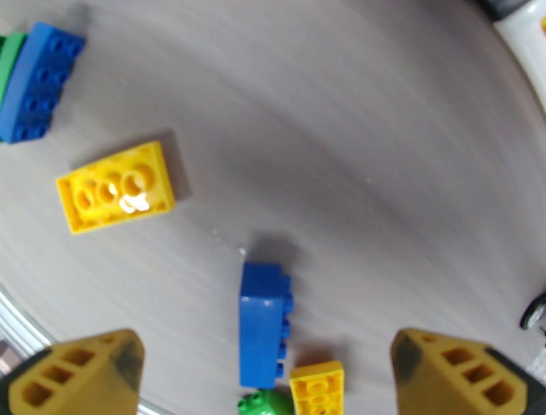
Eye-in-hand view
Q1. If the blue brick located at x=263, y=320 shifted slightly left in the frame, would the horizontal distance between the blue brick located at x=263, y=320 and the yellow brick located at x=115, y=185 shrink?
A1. Yes

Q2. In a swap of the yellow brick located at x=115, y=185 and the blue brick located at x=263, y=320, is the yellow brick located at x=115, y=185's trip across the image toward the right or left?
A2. Right

